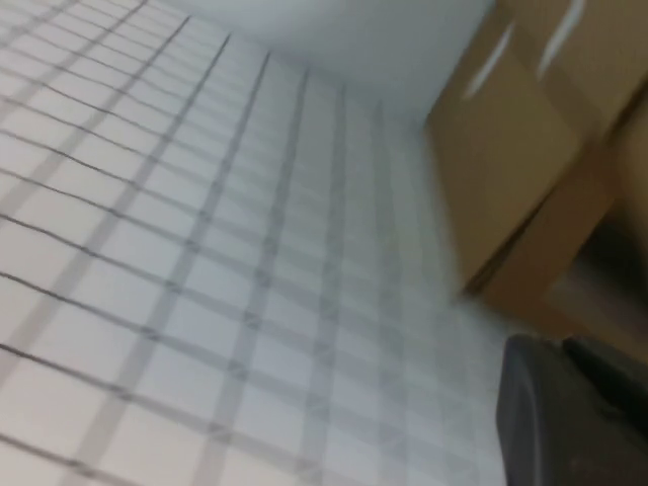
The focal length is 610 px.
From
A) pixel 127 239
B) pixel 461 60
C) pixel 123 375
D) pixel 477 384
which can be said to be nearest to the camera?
pixel 123 375

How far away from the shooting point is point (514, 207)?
44.9cm

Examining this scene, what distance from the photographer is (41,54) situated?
0.461 meters

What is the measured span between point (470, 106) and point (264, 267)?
33.2cm

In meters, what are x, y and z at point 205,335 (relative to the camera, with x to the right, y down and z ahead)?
(-0.057, 0.044, 0.315)

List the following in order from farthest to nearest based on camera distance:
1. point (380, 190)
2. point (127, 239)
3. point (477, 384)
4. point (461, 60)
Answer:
point (461, 60) > point (380, 190) > point (477, 384) > point (127, 239)

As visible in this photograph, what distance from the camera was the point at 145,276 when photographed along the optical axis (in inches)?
12.79

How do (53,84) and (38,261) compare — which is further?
(53,84)

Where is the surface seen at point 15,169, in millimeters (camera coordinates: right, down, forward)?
(-166, -45, 341)

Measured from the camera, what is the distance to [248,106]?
569mm

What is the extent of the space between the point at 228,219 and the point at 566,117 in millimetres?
246

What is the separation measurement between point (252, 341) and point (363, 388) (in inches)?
2.80

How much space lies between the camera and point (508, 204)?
0.459 metres

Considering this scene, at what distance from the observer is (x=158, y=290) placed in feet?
1.058

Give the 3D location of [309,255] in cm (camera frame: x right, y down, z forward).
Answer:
(-0.5, 0.3, 42.2)

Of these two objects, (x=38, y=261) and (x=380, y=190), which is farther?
(x=380, y=190)

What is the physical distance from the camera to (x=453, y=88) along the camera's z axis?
0.687 meters

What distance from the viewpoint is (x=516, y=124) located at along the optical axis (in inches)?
19.76

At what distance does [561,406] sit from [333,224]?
1.273 ft

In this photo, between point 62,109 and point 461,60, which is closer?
point 62,109

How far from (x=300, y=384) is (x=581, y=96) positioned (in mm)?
281

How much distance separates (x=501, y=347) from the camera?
1.534 ft

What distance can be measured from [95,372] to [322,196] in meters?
0.273
